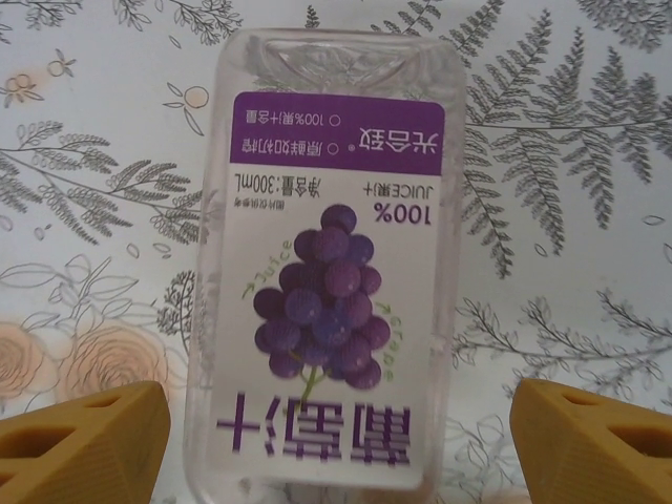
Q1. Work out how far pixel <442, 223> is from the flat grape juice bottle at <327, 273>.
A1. Roughly 3.0 centimetres.

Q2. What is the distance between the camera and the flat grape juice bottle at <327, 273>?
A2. Roughly 10.0 centimetres.

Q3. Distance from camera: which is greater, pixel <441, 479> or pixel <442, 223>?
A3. Pixel <441, 479>.

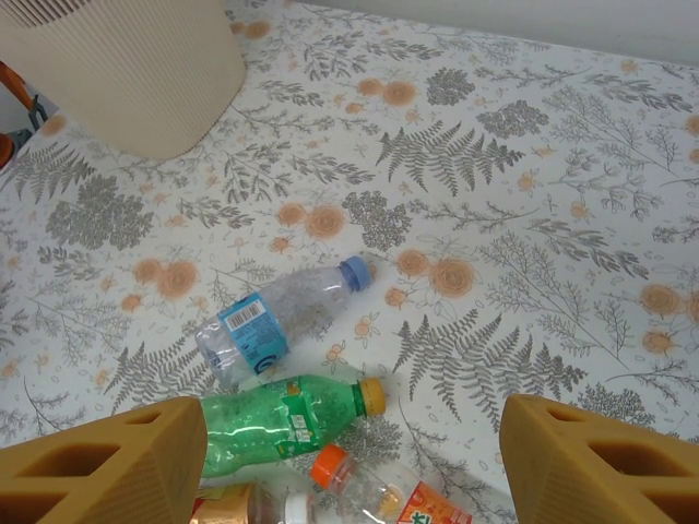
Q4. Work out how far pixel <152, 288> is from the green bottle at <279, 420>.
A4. Roughly 23.4 centimetres.

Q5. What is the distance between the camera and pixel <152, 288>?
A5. Roughly 46.9 centimetres.

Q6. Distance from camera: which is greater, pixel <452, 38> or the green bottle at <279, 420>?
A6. Pixel <452, 38>.

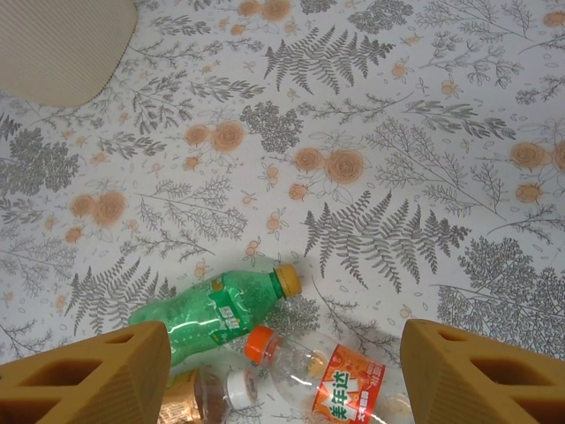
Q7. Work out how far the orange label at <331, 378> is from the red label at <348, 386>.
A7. Roughly 1.3 centimetres.

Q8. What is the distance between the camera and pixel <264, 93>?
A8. Roughly 42.7 centimetres.

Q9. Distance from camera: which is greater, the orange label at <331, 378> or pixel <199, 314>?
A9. Pixel <199, 314>.

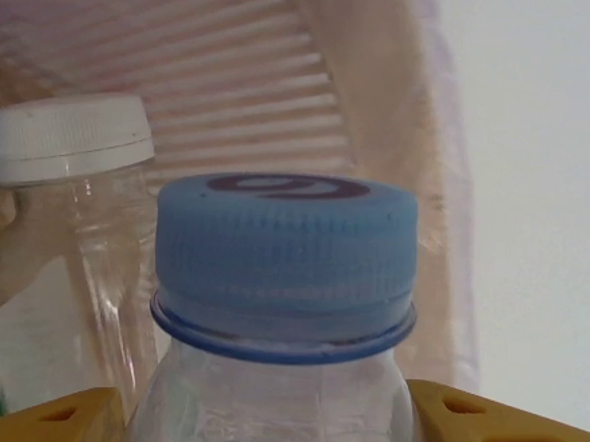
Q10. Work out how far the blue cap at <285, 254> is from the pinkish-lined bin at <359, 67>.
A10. Roughly 6.9 centimetres.

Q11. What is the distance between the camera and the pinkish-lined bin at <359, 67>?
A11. Roughly 11.6 centimetres.

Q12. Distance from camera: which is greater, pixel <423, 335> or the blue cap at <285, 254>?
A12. Pixel <423, 335>.

